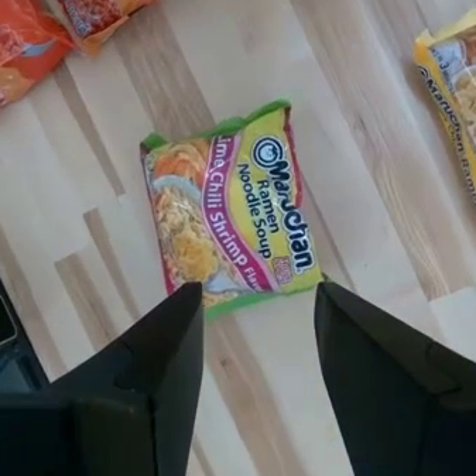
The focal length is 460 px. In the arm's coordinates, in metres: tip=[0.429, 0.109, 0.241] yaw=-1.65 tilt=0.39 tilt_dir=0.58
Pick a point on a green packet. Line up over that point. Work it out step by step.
Green packet: at (223, 174)
Going straight down, the gripper lands at: (310, 235)
Gap right in the image ≈ -0.059 m
Gap up in the image ≈ 0.041 m
Image right, in the arm's axes = (cos(yaw), sin(yaw)) = (cos(-1.65), sin(-1.65)) = (-0.079, -0.997)
Image up, in the arm's axes = (-sin(yaw), cos(yaw)) = (0.997, -0.079)
Move = gap right * image right + gap up * image up = -0.059 * (-0.079, -0.997) + 0.041 * (0.997, -0.079) = (0.046, 0.056) m
Goal = tip + move = (0.429, 0.109) + (0.046, 0.056) = (0.475, 0.165) m
Length of the move = sqrt(0.046^2 + 0.056^2) = 0.072 m
Already lined up (within 0.02 m)? 0.072 >= 0.02, so no
